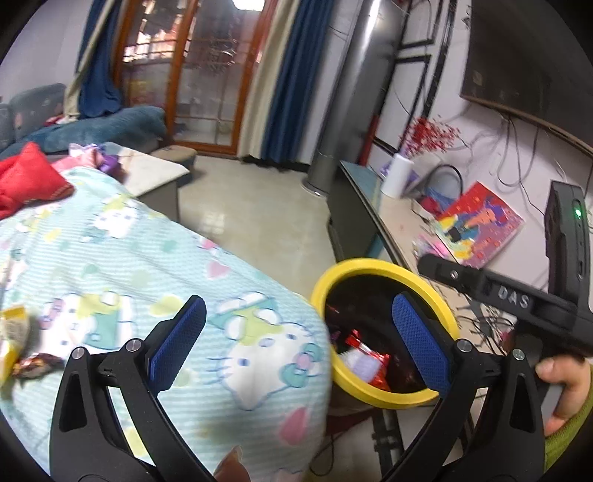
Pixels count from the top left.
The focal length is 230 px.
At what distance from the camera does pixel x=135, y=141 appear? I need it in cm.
137.2
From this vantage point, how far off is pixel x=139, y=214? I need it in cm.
27.4
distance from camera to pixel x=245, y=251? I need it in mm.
1129
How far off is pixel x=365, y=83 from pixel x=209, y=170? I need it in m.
1.444
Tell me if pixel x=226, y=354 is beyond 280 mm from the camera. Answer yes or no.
no
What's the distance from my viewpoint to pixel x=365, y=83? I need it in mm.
1374
